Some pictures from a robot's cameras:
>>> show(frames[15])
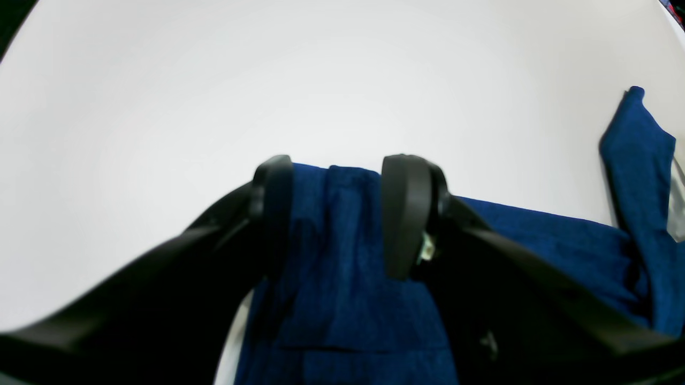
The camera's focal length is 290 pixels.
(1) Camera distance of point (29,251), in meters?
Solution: Approx. 0.120 m.
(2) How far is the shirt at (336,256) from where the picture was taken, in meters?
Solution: Approx. 0.164 m.
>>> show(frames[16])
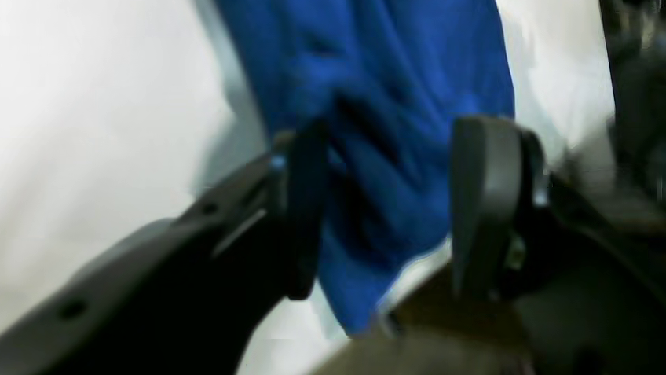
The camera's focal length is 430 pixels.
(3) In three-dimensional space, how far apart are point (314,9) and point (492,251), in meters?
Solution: Approx. 0.126 m.
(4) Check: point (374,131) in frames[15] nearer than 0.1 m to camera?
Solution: No.
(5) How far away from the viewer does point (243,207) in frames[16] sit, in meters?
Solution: Approx. 0.088 m.
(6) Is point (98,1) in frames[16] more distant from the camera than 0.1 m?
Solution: Yes.
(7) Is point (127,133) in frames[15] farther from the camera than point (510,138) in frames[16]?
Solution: Yes.
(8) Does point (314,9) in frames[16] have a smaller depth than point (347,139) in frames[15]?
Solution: Yes.
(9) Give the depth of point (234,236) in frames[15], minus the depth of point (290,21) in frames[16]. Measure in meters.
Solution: -0.092 m.
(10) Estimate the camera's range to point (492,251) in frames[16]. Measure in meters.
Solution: Approx. 0.085 m.
